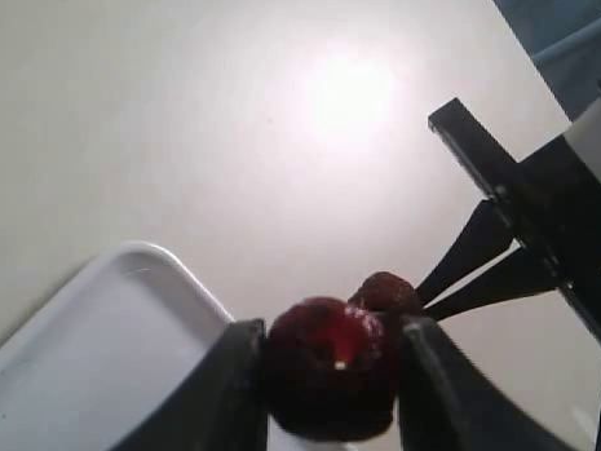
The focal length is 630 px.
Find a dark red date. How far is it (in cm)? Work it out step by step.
Location: (330, 370)
Endpoints: (329, 297), (329, 440)
Apparent size = 440 − 297 = 143 px
Actual size ≈ 2.4 cm
Depth = focal length × actual size ÷ apparent size = 630 × 2.4 ÷ 143 = 10.6 cm
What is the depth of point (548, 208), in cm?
26.3
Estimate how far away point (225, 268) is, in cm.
37.6
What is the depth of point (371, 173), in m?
0.51
